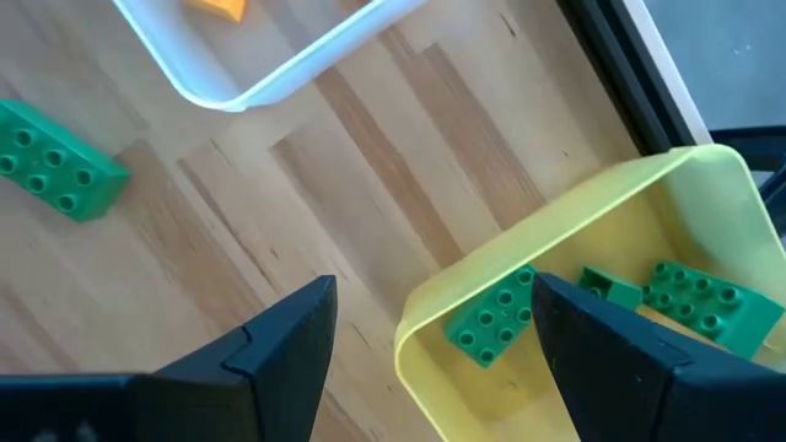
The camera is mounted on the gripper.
Q: Please report the up or down distance, in the wrist camera image, between the gripper's pointing line and the yellow bin near (522,383). [cm] A rough figure will do.
A: 14 cm down
Q: What's the depth of the yellow bin near (522,383) in this frame (cm)? A rough figure will do.
A: 26 cm
Q: How far does the arm still need to advance before the fingertips are even with the green block near (55,160) (cm)? A rough figure will do.
A: 10 cm
Q: Up or down in the image to point at the green block near (55,160)?
A: up
Q: Relative to my fingertips, how far to the side is the green block near (55,160) (cm)? A rough figure will do.
A: 19 cm left
